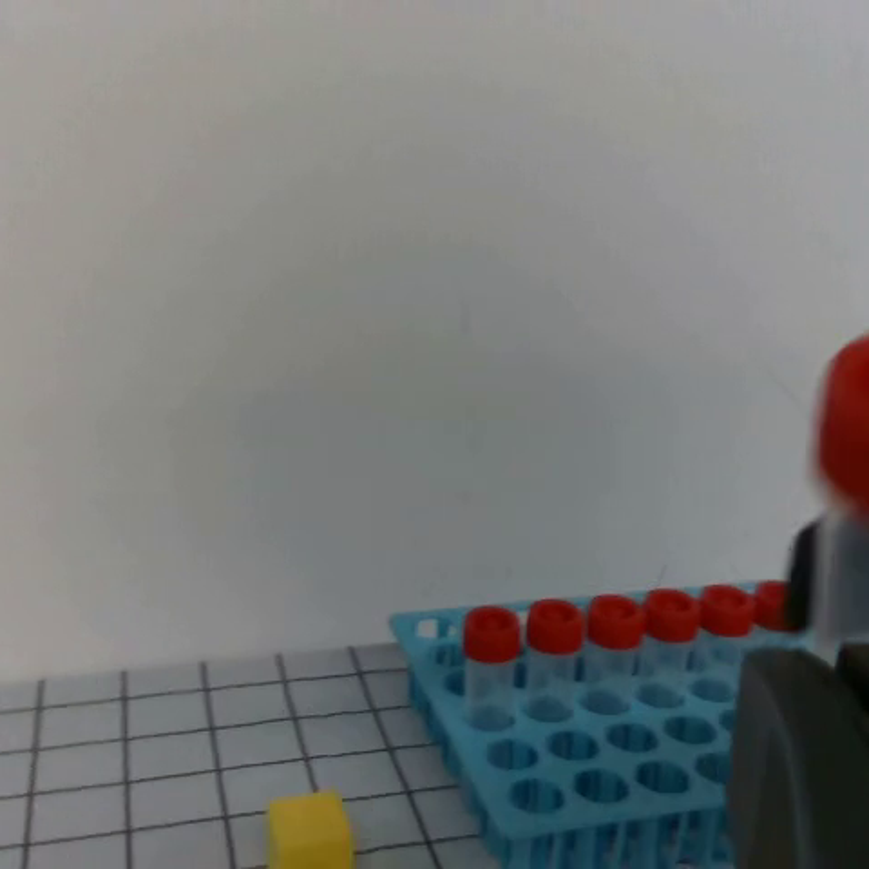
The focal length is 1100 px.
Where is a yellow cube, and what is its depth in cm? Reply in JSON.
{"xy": [312, 833], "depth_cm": 51.5}
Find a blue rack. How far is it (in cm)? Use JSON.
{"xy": [636, 752], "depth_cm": 57.7}
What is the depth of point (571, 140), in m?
0.657
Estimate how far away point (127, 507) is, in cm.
67.3
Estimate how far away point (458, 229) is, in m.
0.659
